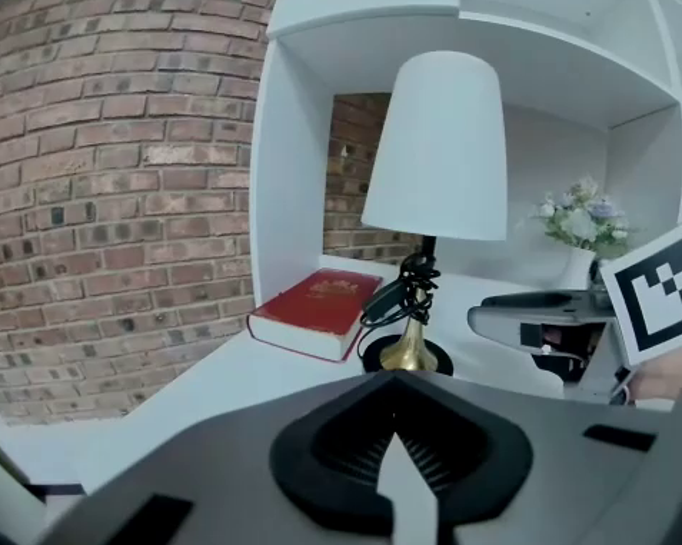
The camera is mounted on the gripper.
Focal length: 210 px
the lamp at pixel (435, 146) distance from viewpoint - 14.2 cm
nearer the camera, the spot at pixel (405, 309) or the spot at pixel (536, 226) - The spot at pixel (405, 309)
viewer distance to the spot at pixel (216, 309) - 60.0 cm
